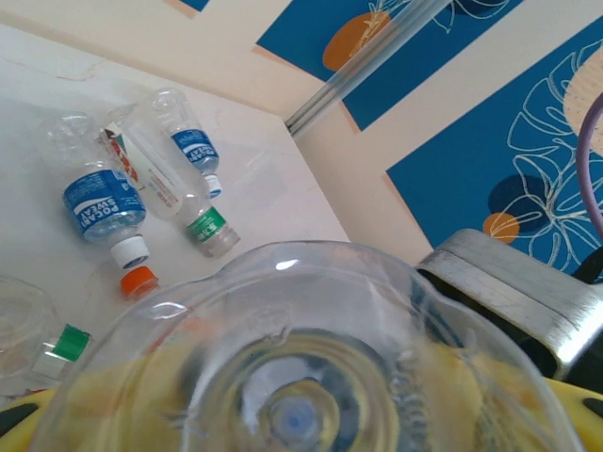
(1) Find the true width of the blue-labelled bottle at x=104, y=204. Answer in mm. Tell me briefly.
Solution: To grasp the blue-labelled bottle at x=104, y=204, the gripper must open about 59mm.
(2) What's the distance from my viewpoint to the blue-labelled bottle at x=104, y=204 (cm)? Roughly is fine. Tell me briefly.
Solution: The blue-labelled bottle at x=104, y=204 has a depth from the camera of 33cm.
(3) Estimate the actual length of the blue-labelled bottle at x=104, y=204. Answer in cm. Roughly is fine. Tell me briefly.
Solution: The estimated length of the blue-labelled bottle at x=104, y=204 is 16cm.
